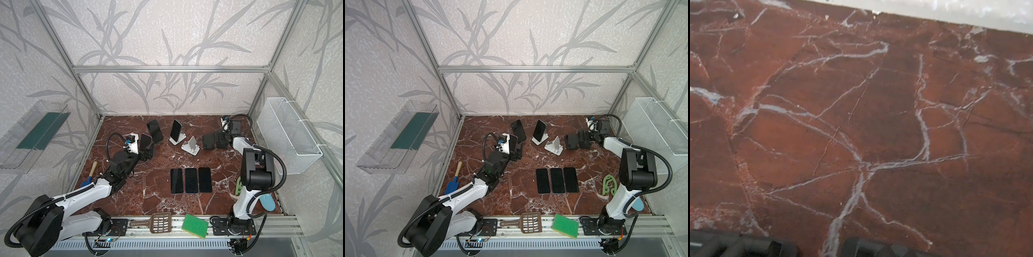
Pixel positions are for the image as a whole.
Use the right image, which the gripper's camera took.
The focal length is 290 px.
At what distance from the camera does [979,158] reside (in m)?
0.216

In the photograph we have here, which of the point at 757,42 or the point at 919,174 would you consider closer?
the point at 919,174

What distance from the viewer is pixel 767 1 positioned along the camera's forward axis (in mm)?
293

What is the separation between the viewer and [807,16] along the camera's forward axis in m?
0.285

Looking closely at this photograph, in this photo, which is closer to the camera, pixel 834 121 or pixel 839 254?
pixel 839 254

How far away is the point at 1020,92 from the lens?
24.6 centimetres

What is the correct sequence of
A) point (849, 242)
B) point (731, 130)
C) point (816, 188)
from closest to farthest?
point (849, 242) → point (816, 188) → point (731, 130)

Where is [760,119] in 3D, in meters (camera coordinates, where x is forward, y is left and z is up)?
(0.232, 0.078, 0.004)

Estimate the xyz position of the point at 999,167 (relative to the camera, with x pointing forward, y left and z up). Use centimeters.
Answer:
(21.3, -10.4, -2.8)

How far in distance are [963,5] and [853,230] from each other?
0.804 ft

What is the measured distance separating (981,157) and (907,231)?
80 millimetres

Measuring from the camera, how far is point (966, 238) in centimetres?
18.7

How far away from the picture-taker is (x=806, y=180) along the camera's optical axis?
20.8cm

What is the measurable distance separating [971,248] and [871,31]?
0.191 meters

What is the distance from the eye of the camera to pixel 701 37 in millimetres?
272

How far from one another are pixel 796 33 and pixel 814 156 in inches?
4.47

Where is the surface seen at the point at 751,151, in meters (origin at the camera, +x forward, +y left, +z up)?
(0.219, 0.081, -0.018)

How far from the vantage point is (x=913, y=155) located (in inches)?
8.57

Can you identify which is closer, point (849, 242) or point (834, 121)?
point (849, 242)

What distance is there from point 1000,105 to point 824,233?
0.558 feet

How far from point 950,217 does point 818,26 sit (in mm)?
192

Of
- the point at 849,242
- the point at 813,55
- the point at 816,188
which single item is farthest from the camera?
the point at 813,55

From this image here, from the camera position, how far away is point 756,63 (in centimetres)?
25.8
